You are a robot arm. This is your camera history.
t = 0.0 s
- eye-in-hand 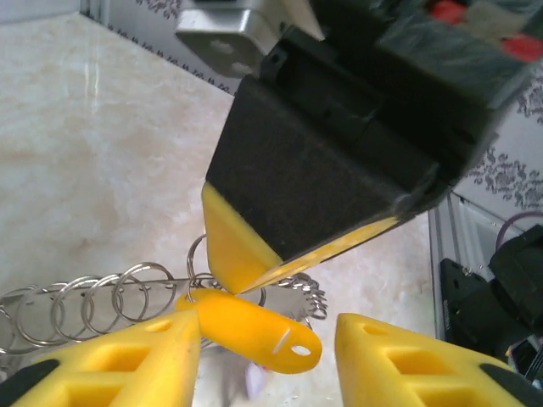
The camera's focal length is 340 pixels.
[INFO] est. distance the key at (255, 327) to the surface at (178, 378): 34 millimeters.
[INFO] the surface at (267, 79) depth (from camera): 104 millimeters.
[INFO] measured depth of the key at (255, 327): 105 millimeters.
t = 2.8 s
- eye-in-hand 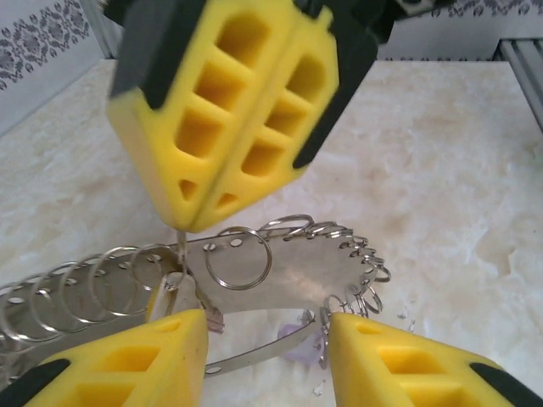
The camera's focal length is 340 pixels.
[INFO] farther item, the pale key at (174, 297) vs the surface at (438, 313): The surface at (438, 313).
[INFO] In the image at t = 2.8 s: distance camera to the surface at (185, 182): 84 millimeters.
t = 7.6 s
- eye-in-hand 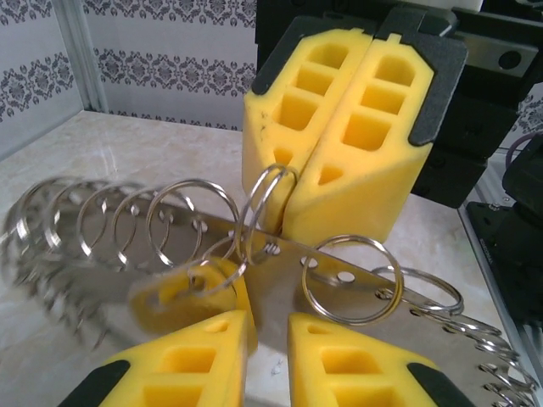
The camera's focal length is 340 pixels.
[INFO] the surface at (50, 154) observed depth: 552 millimeters.
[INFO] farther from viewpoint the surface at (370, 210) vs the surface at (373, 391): The surface at (370, 210).
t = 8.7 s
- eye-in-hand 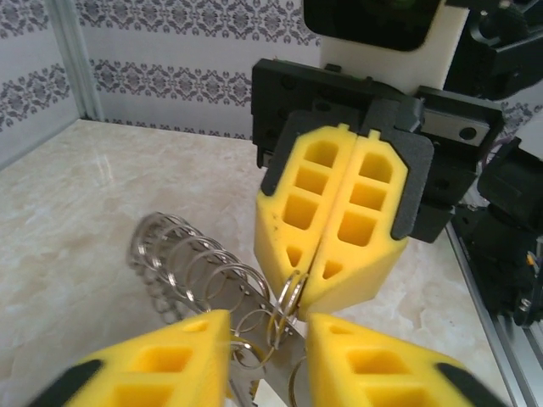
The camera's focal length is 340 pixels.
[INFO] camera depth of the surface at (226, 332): 91 millimeters.
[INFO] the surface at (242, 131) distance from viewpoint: 746 millimeters.
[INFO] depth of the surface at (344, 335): 76 millimeters.
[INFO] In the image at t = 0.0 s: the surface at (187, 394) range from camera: 83 millimeters.
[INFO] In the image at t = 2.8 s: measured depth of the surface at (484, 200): 307 millimeters.
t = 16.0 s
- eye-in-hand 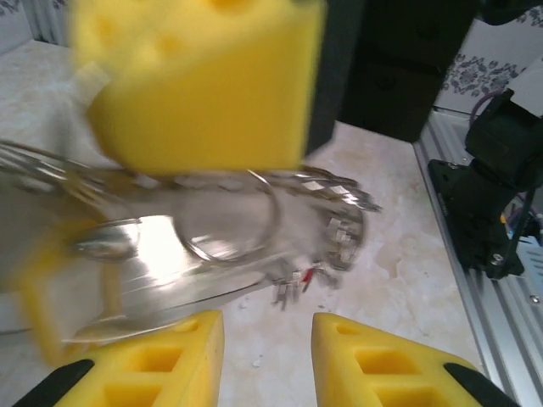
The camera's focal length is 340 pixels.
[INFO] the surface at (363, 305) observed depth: 315 millimeters.
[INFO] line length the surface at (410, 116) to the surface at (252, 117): 69 millimeters.
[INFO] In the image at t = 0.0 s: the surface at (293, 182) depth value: 90 millimeters.
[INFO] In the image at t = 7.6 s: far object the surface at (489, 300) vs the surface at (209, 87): The surface at (209, 87).
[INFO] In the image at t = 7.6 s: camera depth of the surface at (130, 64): 700 millimeters.
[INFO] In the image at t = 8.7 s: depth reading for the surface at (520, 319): 354 millimeters.
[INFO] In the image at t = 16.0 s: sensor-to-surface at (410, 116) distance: 106 millimeters.
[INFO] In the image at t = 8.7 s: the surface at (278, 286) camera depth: 106 millimeters.
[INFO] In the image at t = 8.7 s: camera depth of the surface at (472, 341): 339 millimeters.
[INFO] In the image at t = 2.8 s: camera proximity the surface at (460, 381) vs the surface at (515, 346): The surface at (460, 381).
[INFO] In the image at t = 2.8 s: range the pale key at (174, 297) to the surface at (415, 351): 78 millimeters.
